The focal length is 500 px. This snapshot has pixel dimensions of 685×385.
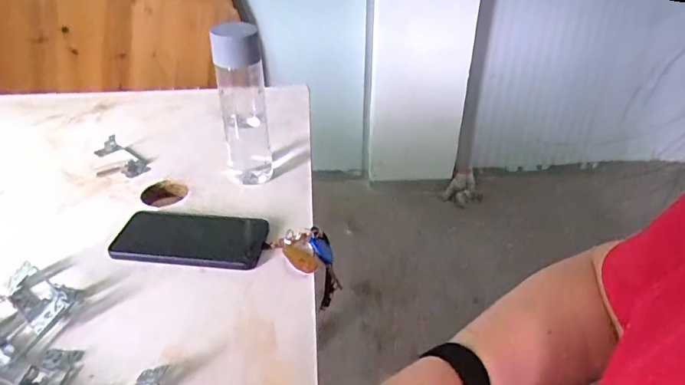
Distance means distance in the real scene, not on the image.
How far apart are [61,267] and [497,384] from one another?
1.492 feet

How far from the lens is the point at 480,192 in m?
1.701

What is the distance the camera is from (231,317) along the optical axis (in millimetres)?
467

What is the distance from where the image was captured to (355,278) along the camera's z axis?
73.53 inches

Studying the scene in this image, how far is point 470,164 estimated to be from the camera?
1.740 m

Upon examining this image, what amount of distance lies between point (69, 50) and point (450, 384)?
1499mm

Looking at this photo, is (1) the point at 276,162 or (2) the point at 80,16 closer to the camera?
(1) the point at 276,162

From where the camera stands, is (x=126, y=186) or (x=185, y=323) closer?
(x=185, y=323)

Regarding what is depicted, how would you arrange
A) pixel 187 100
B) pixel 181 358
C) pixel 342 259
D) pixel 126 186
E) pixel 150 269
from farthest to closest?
pixel 342 259 → pixel 187 100 → pixel 126 186 → pixel 150 269 → pixel 181 358

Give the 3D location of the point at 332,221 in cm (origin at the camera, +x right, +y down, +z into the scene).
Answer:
(-3.3, 9.8, 170.3)

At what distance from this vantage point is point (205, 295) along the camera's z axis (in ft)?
1.626

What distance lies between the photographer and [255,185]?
65.1cm

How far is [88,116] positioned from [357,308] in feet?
3.239

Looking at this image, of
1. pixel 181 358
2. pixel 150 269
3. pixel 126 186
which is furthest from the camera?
pixel 126 186

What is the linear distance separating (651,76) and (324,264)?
178.7cm

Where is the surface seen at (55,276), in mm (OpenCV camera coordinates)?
(-305, 89, 528)

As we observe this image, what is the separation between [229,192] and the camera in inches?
25.28

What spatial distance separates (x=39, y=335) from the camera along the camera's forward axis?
450mm

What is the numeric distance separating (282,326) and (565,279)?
24.5cm

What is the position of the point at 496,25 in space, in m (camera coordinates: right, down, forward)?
(0.344, -0.371, 1.108)

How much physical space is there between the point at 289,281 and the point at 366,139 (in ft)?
7.167

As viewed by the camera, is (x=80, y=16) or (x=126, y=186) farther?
(x=80, y=16)

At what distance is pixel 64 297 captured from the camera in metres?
0.485
